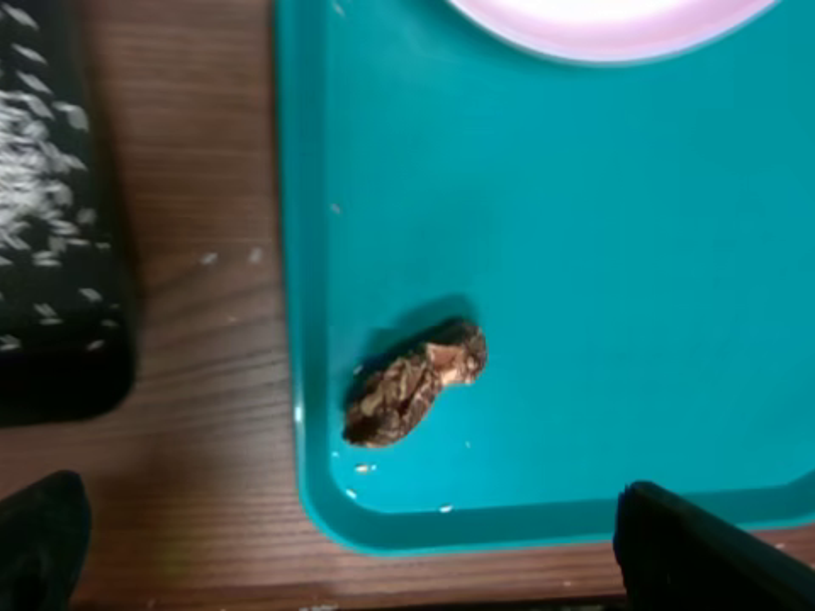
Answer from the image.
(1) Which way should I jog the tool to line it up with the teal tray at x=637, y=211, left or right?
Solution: Right
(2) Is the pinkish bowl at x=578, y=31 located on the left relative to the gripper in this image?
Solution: No
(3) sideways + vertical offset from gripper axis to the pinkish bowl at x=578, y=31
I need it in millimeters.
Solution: Right by 79 millimeters, then up by 75 millimeters
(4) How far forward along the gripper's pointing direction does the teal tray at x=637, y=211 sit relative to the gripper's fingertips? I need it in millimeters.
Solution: 153 millimeters
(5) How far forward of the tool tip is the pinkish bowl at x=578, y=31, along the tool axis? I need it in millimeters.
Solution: 146 millimeters
